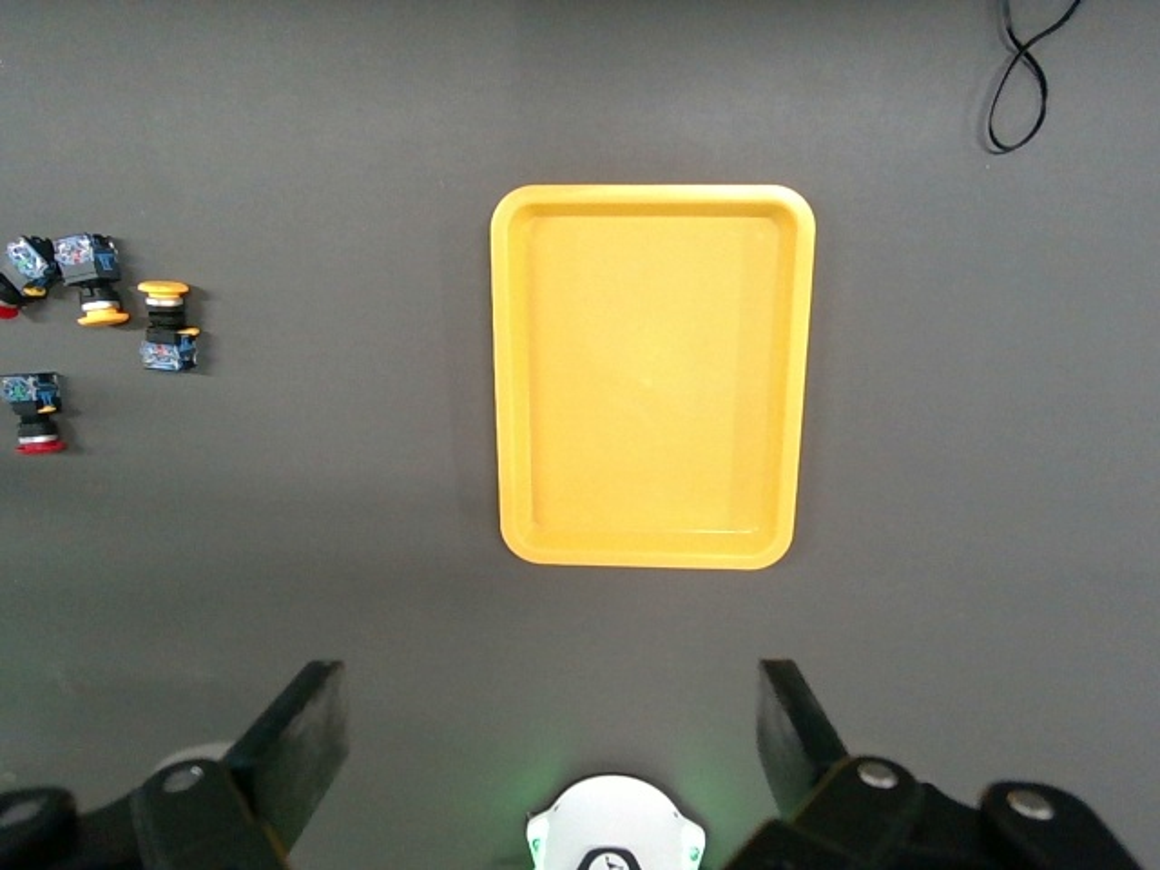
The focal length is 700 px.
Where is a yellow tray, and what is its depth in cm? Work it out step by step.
Location: (649, 303)
Opposite edges: (652, 187), (652, 566)
Apparent span = 566 - 187 = 379 px
Real span ≈ 33.3 cm
Depth = focal length × real span / apparent span = 700 × 33.3 / 379 = 61.5 cm
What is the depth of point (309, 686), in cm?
13.6
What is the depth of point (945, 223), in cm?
58.1
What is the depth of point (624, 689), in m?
0.711
